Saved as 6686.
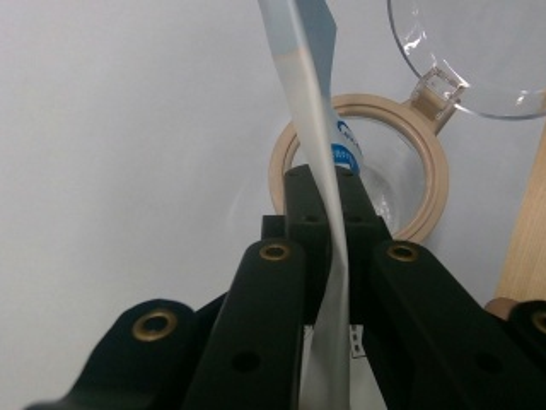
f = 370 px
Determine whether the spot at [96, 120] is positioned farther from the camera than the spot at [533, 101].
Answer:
Yes
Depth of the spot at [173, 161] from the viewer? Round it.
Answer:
11 inches
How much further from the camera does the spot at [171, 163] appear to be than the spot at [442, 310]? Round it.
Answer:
8 inches
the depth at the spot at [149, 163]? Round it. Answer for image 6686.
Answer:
11 inches
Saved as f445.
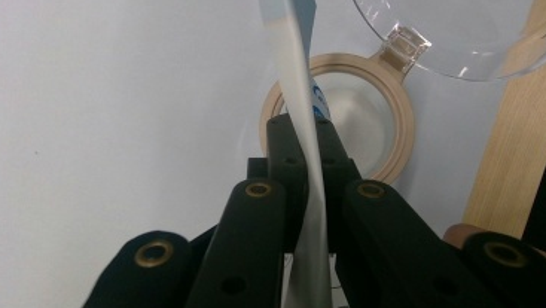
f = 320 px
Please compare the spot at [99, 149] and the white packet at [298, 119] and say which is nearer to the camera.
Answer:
The white packet at [298, 119]
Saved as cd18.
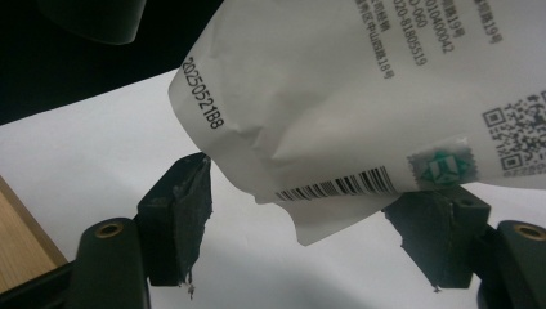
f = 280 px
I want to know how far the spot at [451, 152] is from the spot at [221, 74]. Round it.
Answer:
2 inches
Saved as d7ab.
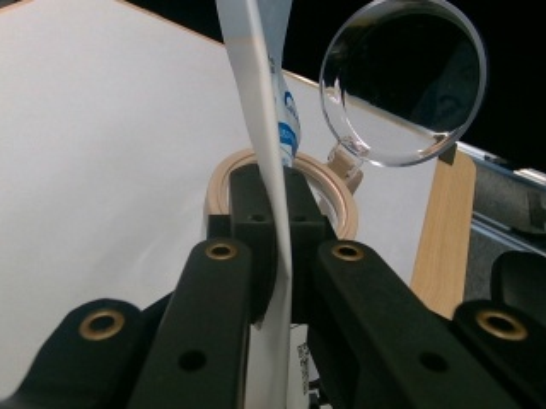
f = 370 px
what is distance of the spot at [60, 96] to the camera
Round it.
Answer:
13 inches
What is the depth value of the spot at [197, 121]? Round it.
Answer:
14 inches
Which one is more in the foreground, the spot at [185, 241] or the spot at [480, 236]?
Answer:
The spot at [185, 241]
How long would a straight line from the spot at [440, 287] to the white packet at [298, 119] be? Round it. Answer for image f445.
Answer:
2 inches
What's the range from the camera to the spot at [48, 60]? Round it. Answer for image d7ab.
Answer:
14 inches
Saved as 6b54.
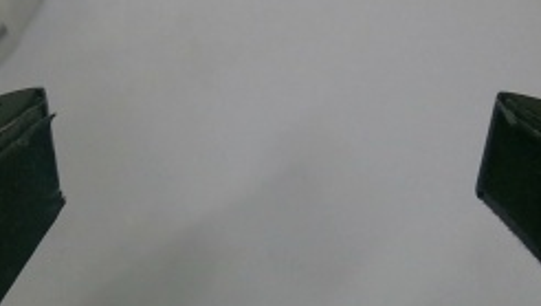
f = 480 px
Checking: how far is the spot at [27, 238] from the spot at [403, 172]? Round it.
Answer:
6 inches
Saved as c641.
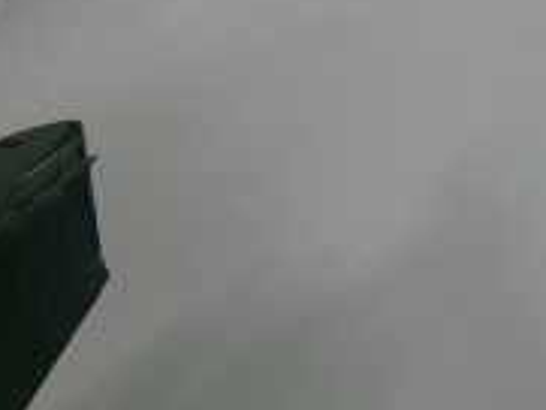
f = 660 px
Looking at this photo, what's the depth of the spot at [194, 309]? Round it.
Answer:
5 inches
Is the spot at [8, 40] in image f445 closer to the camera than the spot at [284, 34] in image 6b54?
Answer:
No
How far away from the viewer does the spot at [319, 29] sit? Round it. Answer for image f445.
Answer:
10 inches
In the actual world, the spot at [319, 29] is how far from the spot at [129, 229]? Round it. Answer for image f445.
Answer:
9 inches
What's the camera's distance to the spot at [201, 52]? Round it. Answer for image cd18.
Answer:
3 inches
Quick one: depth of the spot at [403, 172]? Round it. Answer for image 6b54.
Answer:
7 inches
